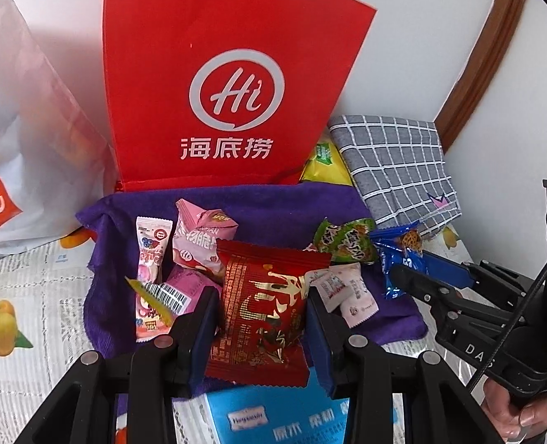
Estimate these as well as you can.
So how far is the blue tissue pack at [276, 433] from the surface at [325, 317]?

Around 12.1 cm.

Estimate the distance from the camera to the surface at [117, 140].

Around 19.1 cm.

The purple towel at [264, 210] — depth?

Around 32.3 cm.

